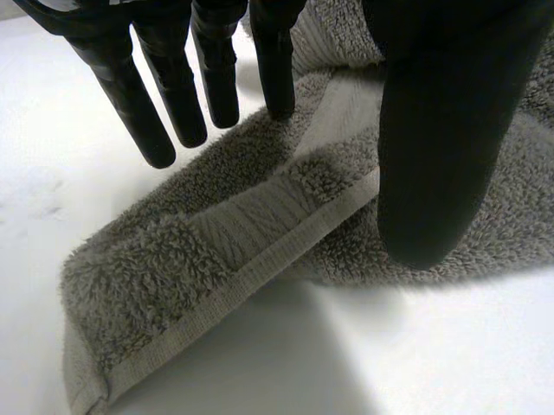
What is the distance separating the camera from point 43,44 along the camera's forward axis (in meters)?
0.399

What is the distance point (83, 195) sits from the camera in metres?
0.190

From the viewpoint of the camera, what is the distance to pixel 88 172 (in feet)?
0.665

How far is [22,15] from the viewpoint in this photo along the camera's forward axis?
1.872 ft
